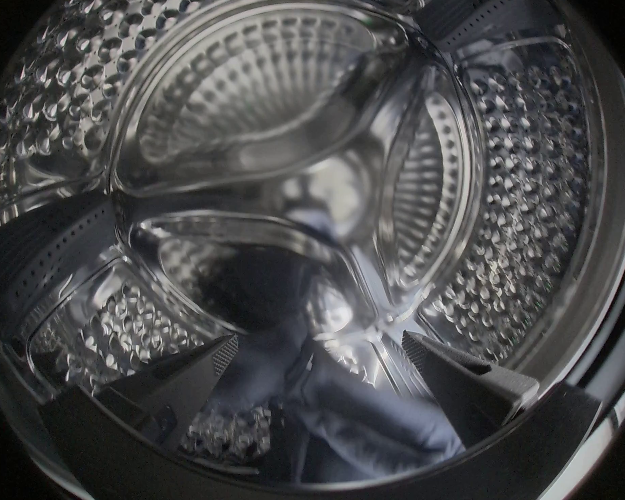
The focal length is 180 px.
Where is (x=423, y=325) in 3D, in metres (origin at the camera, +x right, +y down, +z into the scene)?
(0.189, 0.130, 0.256)

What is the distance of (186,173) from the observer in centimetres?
14.2

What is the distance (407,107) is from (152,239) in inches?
12.38

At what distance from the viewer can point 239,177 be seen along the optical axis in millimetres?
149

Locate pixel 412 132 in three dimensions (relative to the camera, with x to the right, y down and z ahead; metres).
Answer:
(0.110, -0.130, 0.154)

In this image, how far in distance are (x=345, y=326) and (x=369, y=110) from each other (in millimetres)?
284

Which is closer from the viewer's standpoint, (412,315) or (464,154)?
(464,154)

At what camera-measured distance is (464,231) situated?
0.236 m

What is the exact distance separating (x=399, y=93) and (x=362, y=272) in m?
0.209

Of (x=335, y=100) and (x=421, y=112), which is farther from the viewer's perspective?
(x=421, y=112)

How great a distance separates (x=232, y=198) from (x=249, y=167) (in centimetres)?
3.4

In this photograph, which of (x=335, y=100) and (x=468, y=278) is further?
(x=468, y=278)

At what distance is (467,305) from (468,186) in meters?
0.189

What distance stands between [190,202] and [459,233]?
1.252 ft

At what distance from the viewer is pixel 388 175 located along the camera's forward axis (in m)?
0.165

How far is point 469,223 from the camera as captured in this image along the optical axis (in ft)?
0.745

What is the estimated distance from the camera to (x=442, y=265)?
0.848 feet

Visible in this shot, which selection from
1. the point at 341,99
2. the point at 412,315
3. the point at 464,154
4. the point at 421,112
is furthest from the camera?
the point at 412,315

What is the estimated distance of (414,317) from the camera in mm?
275

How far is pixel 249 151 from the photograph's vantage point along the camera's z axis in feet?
0.465

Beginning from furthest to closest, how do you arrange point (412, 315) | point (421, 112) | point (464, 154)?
1. point (412, 315)
2. point (464, 154)
3. point (421, 112)

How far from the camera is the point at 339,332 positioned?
26.4cm

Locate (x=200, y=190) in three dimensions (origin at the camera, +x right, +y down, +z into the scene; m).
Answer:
(-0.108, -0.058, 0.149)
